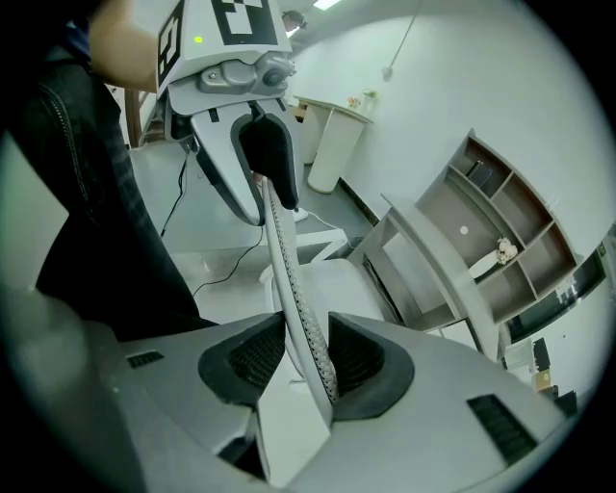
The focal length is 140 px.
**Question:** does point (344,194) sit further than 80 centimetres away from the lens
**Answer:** Yes.

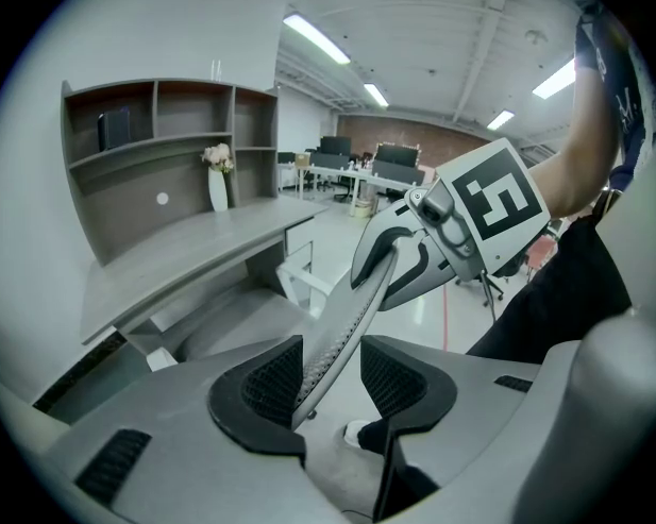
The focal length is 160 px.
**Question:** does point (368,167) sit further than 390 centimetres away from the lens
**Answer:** No.

